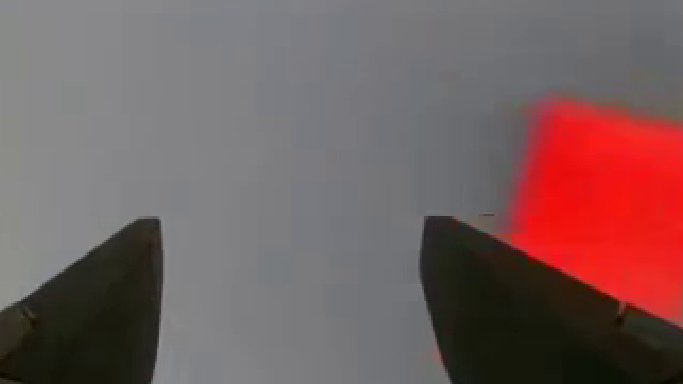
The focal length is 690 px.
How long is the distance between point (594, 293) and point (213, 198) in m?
0.088

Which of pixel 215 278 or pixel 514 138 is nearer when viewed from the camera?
pixel 514 138

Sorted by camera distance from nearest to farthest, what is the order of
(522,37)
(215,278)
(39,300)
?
(39,300) → (522,37) → (215,278)

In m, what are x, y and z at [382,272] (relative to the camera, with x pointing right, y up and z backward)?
(0.008, -0.017, -0.150)

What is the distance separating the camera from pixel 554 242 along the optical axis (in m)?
0.127

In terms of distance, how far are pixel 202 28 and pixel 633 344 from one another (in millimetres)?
101

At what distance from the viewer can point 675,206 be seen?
12.1cm

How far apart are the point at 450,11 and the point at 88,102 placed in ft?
0.267

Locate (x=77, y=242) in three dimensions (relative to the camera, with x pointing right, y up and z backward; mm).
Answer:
(-64, -13, -161)

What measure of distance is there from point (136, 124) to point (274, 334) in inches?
2.24

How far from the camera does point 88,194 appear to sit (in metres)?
0.156

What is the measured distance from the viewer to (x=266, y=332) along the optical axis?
0.159 metres

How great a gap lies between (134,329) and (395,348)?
0.269 ft

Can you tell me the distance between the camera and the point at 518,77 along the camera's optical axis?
0.133 m

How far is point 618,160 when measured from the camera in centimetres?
12.1

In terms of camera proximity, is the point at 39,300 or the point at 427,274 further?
the point at 427,274

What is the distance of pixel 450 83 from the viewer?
0.445 feet

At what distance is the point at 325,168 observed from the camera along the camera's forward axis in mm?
145

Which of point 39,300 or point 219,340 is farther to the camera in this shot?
point 219,340

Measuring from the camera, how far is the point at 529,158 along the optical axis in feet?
0.451

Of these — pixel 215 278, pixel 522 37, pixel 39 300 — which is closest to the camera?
pixel 39 300

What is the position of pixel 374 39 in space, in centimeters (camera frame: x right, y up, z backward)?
(0.6, 3.0, -13.5)
